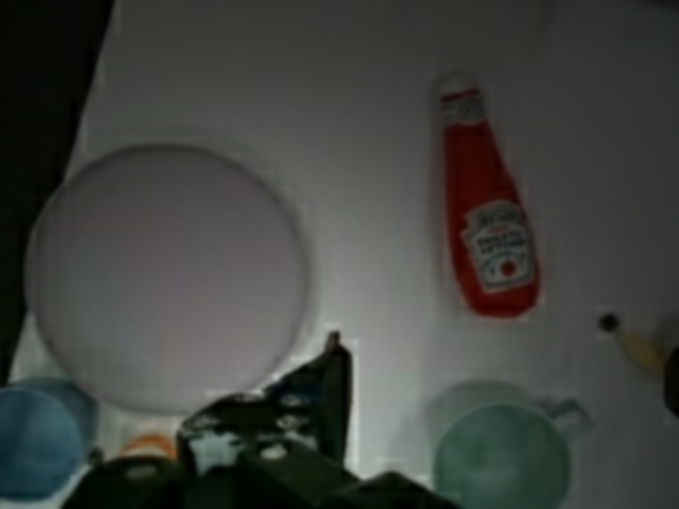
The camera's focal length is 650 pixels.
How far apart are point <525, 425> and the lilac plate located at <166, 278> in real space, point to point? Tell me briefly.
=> The distance from point <525, 425> to the lilac plate located at <166, 278> is 30.7 cm.
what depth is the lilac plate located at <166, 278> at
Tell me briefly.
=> In this image, the depth of the lilac plate located at <166, 278> is roughly 53.5 cm.
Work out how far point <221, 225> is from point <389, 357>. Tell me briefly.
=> The Euclidean distance from point <221, 225> to point <389, 357> measures 17.2 cm.
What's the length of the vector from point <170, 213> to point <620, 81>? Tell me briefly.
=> distance from point <170, 213> to point <620, 81> is roughly 38.3 cm
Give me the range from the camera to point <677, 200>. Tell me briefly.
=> The range from the camera to point <677, 200> is 52.9 cm.
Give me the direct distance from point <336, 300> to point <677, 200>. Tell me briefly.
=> Point <677, 200> lies at a distance from point <336, 300> of about 29.3 cm.
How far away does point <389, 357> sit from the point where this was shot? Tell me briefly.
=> Measured from the camera, point <389, 357> is 53.6 cm away.
